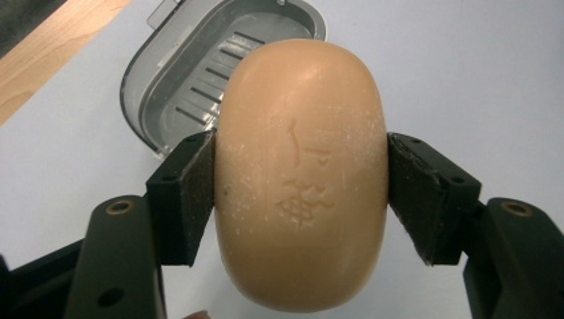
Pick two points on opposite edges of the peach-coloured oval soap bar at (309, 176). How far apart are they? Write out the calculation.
Real span ≈ 5.3 cm
Opposite edges: (216, 176), (386, 176)
Span in the image = 386 - 216 = 170 px
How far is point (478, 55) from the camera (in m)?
0.228
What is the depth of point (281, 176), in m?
0.079
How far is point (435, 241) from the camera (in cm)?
7.5
